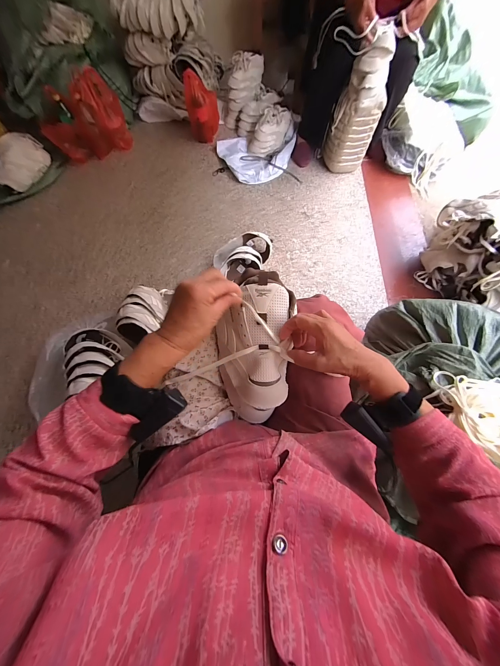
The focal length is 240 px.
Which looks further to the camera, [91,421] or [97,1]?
[97,1]

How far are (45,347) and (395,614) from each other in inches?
39.61

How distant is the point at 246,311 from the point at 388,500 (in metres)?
0.54

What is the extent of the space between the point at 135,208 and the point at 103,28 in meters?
0.87

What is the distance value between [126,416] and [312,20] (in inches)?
67.84

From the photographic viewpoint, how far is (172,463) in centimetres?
35.5

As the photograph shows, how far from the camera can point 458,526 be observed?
0.824 feet

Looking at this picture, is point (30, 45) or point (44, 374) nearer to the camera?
point (44, 374)

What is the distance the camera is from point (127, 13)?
3.707 feet

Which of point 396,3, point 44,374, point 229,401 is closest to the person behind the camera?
point 229,401

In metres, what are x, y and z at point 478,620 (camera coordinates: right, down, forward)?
(0.157, 0.197, 0.168)

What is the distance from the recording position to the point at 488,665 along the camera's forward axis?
15.8 cm

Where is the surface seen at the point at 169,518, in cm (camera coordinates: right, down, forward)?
(-6.5, 15.1, 19.9)

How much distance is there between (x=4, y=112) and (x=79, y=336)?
1387 mm

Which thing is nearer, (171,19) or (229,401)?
(229,401)

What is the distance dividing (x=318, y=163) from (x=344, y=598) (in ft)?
5.15

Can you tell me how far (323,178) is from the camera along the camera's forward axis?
1233 mm

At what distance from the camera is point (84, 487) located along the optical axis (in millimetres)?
259

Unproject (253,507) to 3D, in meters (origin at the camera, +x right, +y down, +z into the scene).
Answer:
(0.003, 0.154, 0.216)

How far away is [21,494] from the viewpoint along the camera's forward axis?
210 millimetres

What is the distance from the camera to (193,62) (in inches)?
52.25

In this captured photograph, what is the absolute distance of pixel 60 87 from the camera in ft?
3.68

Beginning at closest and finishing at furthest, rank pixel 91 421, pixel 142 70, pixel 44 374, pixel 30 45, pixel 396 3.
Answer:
1. pixel 91 421
2. pixel 44 374
3. pixel 396 3
4. pixel 30 45
5. pixel 142 70
